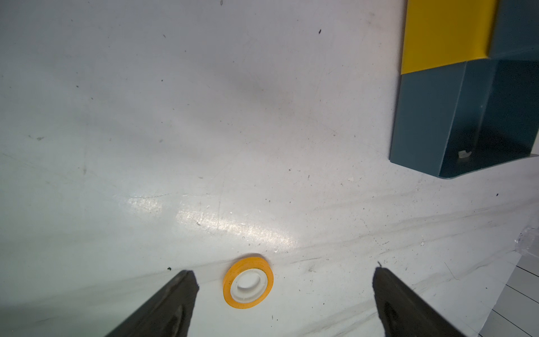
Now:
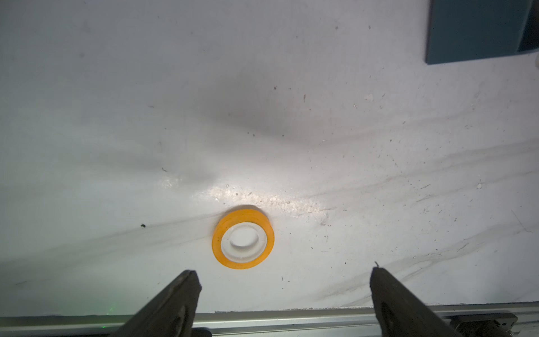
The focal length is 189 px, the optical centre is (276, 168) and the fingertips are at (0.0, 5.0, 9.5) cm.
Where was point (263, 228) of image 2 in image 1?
[266, 273]
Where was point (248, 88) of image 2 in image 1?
[271, 169]
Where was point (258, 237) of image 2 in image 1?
[260, 280]
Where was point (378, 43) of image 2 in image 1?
[359, 146]
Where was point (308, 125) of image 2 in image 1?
[309, 196]
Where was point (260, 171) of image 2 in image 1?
[269, 227]
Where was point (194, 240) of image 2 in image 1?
[208, 282]
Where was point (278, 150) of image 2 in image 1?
[285, 212]
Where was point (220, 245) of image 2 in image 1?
[230, 287]
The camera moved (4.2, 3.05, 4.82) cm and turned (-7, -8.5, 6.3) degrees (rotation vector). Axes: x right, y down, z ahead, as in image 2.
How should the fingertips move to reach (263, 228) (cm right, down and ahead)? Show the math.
In image 1: (266, 273)
Lens distortion: small
Without the rotation = (266, 273) rotated by (7, 8.5, -6.3) degrees = (304, 244)
Shift in x = 304 - 263 = 41 px
Pixels from centre = 304 - 276 = 28 px
Depth = (focal length * move right - pixels from centre * move ahead) / shift = (189 * 4.2 - 28 * 4.82) / 41 = (793.8 - 134.96) / 41 = 658.84 / 41 = 16.1 cm
Right of the camera: about -1.1 cm
Down from the camera: about 4.8 cm
Offset = (right, down, depth) - fingertips = (-1.1, 4.8, 16.1) - (0.0, 5.0, 9.5) = (-1.1, -0.2, 6.6) cm
Would closing now pinch that exact spot? no
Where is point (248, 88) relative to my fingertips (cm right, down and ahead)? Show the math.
In image 1: (271, 169)
Lens distortion: small, but non-square pixels can throw off triangulation
Depth: about 13.5 cm
Right of the camera: about -2.0 cm
Down from the camera: about -5.4 cm
Offset = (right, down, depth) - fingertips = (-2.0, -5.4, 13.5) - (0.0, 5.0, 9.5) = (-2.0, -10.4, 4.0) cm
Would closing now pinch that exact spot? no
